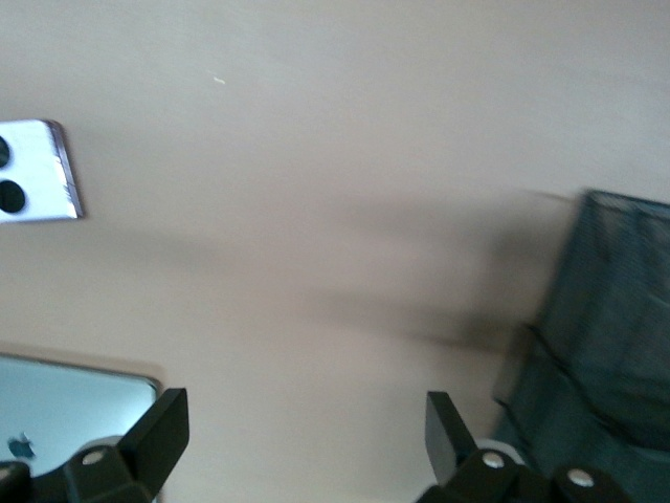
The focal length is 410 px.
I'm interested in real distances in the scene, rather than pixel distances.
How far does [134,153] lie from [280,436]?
1.072 feet

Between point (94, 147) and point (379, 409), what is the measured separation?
14.83 inches

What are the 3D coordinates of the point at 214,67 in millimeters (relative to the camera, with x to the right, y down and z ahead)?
(-103, -155, 336)

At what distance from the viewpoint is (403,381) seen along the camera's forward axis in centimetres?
41.8

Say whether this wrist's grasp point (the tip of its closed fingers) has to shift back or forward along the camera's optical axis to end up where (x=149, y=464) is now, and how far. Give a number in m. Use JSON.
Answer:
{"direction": "back", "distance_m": 0.046}

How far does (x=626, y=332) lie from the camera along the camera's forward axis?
0.27 meters

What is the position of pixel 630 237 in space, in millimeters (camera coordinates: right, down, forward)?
(211, -11, 288)

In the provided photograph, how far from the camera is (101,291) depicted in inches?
15.89

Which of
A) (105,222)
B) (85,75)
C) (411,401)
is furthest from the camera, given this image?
(411,401)

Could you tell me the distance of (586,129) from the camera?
0.34m

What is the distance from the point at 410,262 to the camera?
1.241 feet

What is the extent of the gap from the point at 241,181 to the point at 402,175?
14.4 cm

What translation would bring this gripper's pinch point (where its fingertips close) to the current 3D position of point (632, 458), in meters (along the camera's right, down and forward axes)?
(0.190, 0.065, 0.080)

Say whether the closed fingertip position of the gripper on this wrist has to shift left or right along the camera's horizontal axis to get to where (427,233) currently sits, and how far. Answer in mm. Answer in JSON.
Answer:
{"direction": "right", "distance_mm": 93}

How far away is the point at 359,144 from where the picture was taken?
13.73 inches

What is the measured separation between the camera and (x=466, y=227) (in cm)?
36.6

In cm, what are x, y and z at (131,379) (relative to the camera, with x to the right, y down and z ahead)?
(-21.9, 13.4, 42.6)

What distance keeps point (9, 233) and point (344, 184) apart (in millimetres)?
329

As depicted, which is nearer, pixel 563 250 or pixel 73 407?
pixel 563 250

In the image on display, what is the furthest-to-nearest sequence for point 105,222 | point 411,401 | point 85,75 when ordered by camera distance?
point 411,401 → point 105,222 → point 85,75

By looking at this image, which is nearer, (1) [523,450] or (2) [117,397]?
(1) [523,450]

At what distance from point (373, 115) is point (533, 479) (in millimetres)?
295

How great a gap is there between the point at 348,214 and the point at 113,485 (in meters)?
0.29

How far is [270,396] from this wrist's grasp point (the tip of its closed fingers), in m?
0.29

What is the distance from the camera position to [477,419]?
0.43 metres

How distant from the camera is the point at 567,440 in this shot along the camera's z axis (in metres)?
0.30

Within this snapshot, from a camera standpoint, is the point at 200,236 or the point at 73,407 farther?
the point at 73,407
